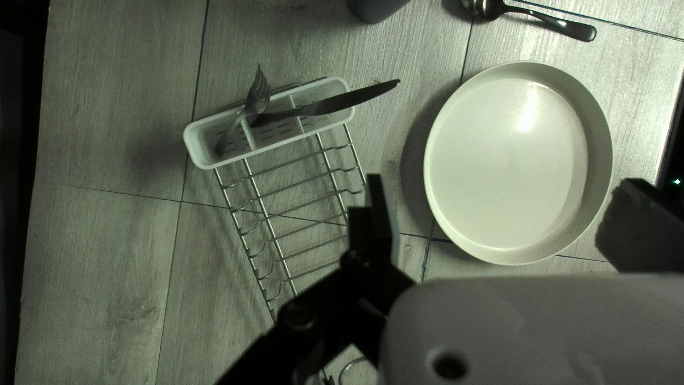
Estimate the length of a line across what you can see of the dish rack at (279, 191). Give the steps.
Real size ~ 16.9 cm
Edges: (233, 222), (358, 159)
Size in pixels = sqrt((358 - 233)**2 + (222 - 159)**2) = 140 px
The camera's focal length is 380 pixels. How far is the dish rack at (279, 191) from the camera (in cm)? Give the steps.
Depth = focal length * real size / size in pixels = 380 * 16.9 / 140 = 45.9 cm
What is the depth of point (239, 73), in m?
0.44
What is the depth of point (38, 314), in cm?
44.9
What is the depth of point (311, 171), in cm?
46.5
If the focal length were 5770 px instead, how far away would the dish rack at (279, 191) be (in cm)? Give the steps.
Depth = focal length * real size / size in pixels = 5770 * 16.9 / 140 = 696.5 cm
